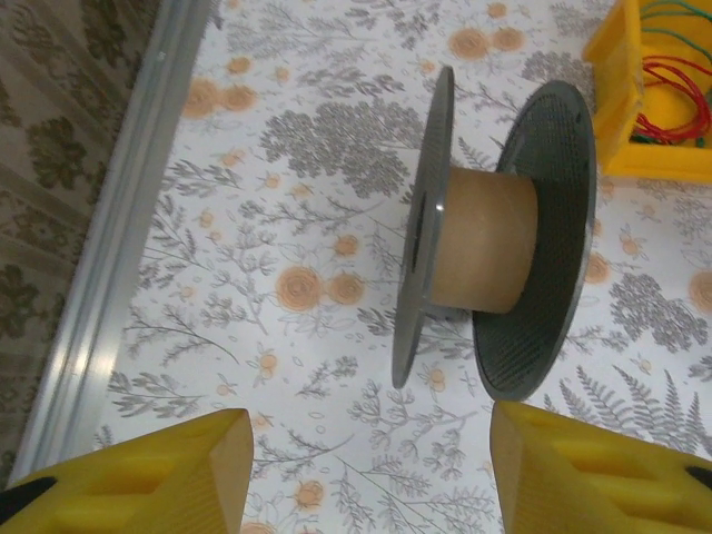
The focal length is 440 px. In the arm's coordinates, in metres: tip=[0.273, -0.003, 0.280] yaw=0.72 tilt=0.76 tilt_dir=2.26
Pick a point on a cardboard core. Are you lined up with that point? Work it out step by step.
Cardboard core: at (487, 233)
Going straight down, the gripper lands at: (359, 412)
Error right in the image ≈ 0.070 m
Error up in the image ≈ 0.092 m
Image right, in the arm's axes = (cos(yaw), sin(yaw)) = (cos(0.72), sin(0.72)) = (0.752, 0.659)
Image up, in the arm's axes = (-sin(yaw), cos(yaw)) = (-0.659, 0.752)
Move = error right × image right + error up × image up = 0.070 × (0.752, 0.659) + 0.092 × (-0.659, 0.752) = (-0.008, 0.115) m
Target = tip + move = (0.273, -0.003) + (-0.008, 0.115) = (0.265, 0.112) m
Distance to move = √((-0.008)² + 0.115²) = 0.115 m
Lined up (within 0.02 m)? 0.115 ≥ 0.02, so no
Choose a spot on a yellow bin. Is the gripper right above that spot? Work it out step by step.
Yellow bin: at (616, 49)
Going straight down, the gripper lands at: (359, 412)
Error right in the image ≈ 0.233 m
Error up in the image ≈ 0.302 m
Image right, in the arm's axes = (cos(yaw), sin(yaw)) = (cos(0.72), sin(0.72)) = (0.752, 0.659)
Image up, in the arm's axes = (-sin(yaw), cos(yaw)) = (-0.659, 0.752)
Move = error right × image right + error up × image up = 0.233 × (0.752, 0.659) + 0.302 × (-0.659, 0.752) = (-0.024, 0.381) m
Target = tip + move = (0.273, -0.003) + (-0.024, 0.381) = (0.249, 0.378) m
Distance to move = √((-0.024)² + 0.381²) = 0.382 m
Lined up (within 0.02 m)? 0.382 ≥ 0.02, so no
